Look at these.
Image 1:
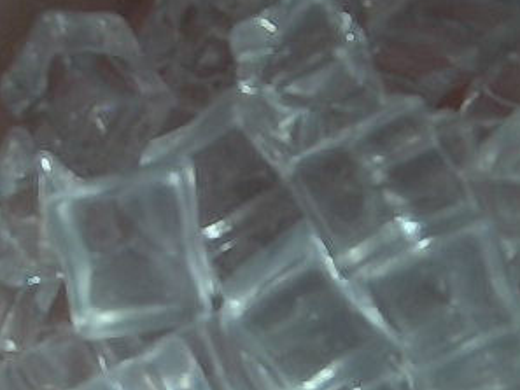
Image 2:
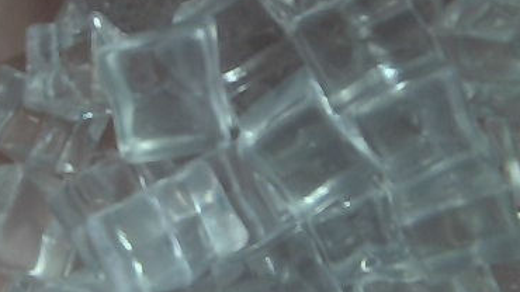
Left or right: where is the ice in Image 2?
left
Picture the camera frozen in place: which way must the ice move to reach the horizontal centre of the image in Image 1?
right
